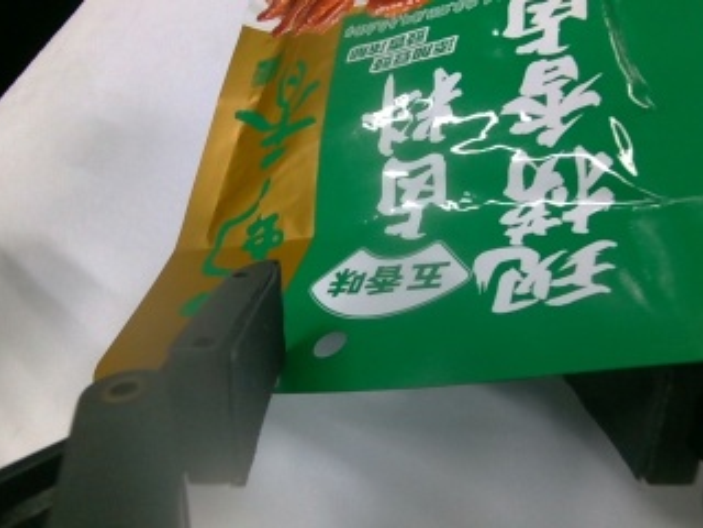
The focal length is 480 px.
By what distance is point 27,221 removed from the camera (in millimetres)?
233

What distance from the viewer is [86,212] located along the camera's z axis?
21.3 centimetres

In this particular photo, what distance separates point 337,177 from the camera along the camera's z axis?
0.14 m

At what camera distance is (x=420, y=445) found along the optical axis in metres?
0.11

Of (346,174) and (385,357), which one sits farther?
(346,174)

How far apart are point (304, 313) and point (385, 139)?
5.8 centimetres

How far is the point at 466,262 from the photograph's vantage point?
110 millimetres

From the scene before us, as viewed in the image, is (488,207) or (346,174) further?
(346,174)

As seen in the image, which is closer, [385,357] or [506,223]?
[385,357]

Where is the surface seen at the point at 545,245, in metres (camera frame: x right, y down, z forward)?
(0.041, -0.004, 0.098)

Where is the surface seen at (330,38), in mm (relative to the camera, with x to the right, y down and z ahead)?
(-7, -76, 162)

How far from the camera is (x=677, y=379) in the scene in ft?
0.22

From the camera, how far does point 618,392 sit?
0.07 metres

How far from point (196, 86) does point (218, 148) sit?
5.4 centimetres

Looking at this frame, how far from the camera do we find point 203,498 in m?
0.13

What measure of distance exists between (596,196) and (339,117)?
77 mm

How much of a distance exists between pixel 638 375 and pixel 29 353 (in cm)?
20.9

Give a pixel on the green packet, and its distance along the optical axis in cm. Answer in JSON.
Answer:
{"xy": [528, 185], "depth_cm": 10.9}
